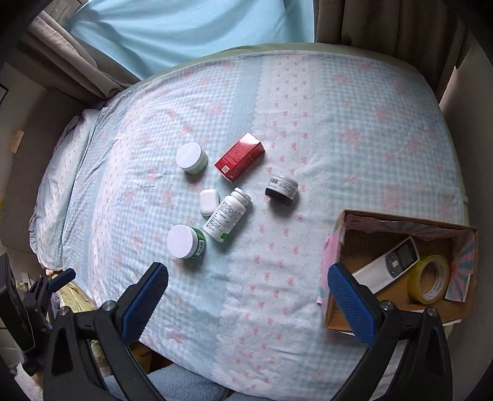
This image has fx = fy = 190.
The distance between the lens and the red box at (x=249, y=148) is 37.6 cm.
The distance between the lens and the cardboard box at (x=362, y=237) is 30.6 cm.
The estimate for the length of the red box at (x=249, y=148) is 10.3 cm.
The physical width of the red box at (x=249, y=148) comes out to 5.5 cm.
